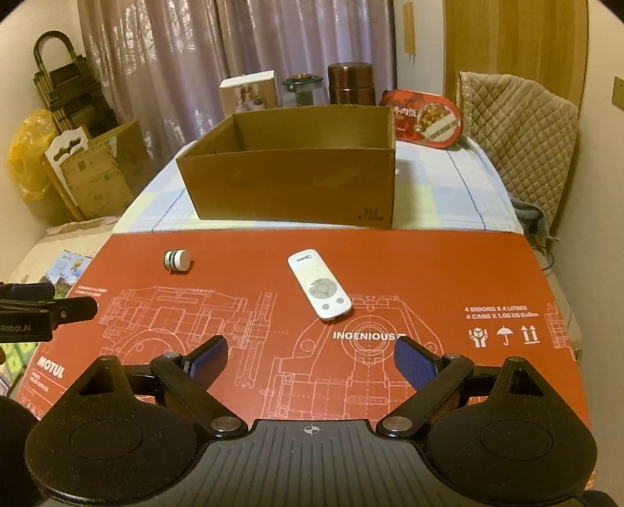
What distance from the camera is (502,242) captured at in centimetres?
37.9

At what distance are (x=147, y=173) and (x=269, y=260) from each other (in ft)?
3.94

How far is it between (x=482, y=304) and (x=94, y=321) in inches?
21.67

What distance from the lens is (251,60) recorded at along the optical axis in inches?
48.45

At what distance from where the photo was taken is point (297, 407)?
0.26m

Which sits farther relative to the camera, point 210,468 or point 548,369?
point 548,369

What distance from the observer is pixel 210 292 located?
380 mm

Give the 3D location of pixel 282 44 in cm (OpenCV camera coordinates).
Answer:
(-15.3, -118.4, 119.7)

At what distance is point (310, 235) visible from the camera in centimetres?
43.6

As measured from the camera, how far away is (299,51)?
3.940 ft

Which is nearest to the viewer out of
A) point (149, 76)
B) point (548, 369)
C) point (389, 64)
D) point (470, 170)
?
point (548, 369)

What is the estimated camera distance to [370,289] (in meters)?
0.35

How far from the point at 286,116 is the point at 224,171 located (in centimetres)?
21.3

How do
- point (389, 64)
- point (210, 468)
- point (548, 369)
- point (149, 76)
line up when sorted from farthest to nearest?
point (149, 76) > point (389, 64) > point (548, 369) > point (210, 468)

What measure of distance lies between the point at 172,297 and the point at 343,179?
289 millimetres

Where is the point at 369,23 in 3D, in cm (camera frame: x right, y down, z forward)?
(29.5, -124.1, 105.9)

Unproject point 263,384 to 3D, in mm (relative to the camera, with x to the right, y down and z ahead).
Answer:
(-48, 117, 281)

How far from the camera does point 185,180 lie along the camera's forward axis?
17.26 inches

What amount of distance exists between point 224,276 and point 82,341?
0.834 ft

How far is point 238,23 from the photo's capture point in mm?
1056

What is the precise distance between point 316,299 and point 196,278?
185 mm

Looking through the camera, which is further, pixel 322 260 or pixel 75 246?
pixel 75 246

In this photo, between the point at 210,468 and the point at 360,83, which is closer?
the point at 210,468
